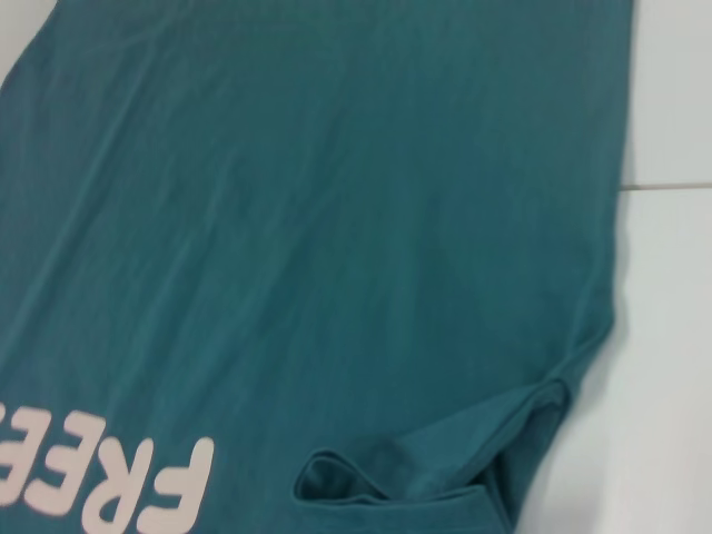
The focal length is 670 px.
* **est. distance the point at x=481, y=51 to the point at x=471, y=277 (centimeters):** 16
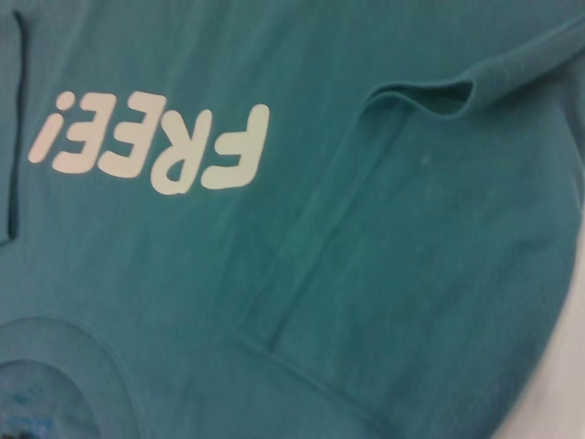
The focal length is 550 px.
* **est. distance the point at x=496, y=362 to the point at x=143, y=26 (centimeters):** 29
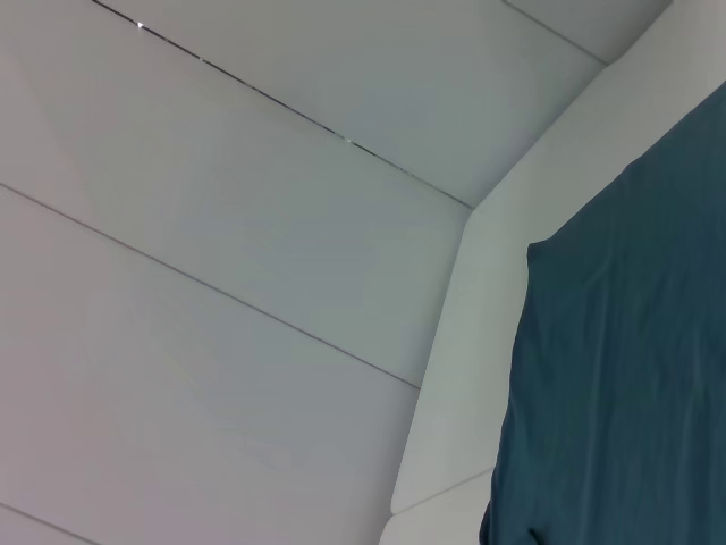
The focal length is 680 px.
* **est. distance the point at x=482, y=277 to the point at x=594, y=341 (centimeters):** 40
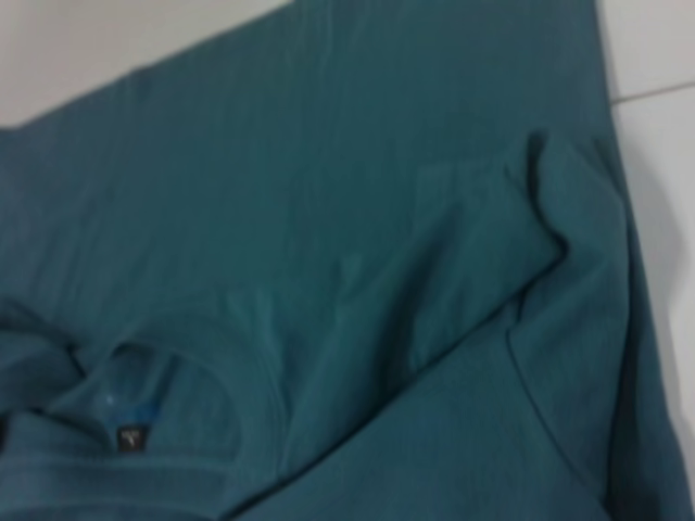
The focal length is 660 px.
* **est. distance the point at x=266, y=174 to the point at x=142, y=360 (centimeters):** 13
